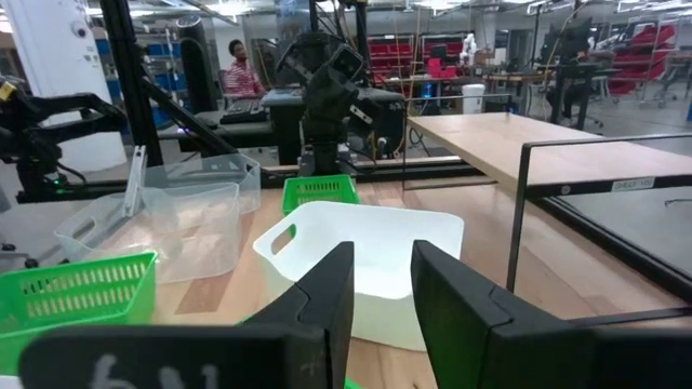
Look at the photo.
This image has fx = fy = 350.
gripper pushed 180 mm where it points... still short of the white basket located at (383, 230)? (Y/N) Y
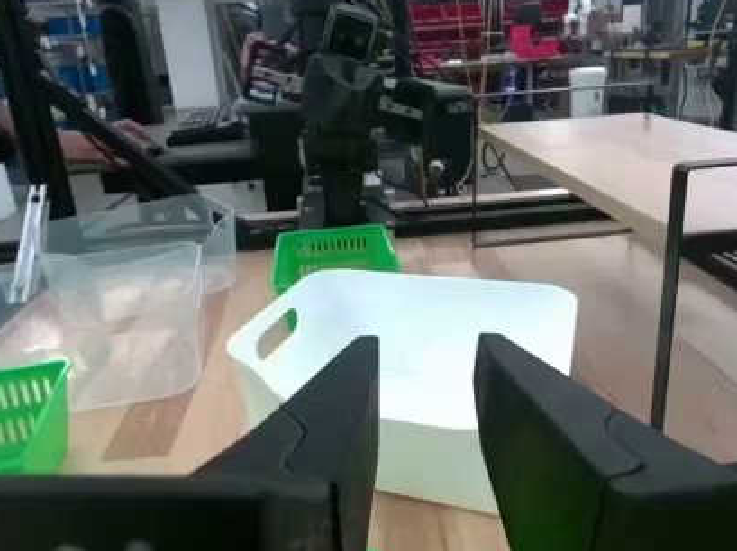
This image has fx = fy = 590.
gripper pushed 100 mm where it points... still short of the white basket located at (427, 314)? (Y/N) Y
